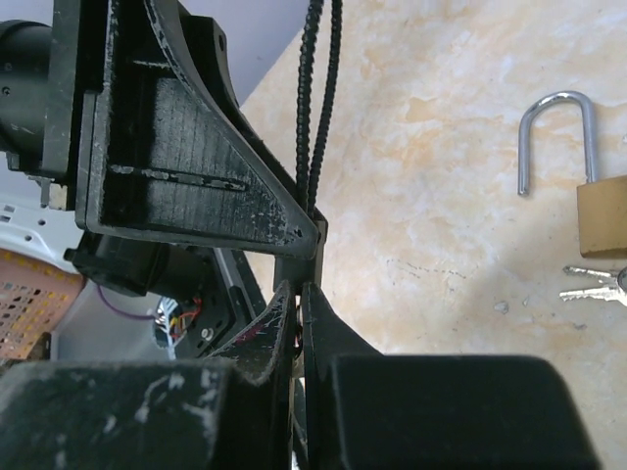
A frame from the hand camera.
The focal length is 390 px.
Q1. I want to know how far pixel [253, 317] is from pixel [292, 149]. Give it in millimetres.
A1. Approximately 209 mm.

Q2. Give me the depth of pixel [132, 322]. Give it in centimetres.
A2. 57.4 cm, roughly.

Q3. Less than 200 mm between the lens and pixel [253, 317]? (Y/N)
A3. N.

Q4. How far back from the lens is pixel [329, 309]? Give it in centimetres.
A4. 11.0 cm, roughly.

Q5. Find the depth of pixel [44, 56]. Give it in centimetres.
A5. That's 14.3 cm.

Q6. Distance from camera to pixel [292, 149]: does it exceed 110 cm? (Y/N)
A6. N.

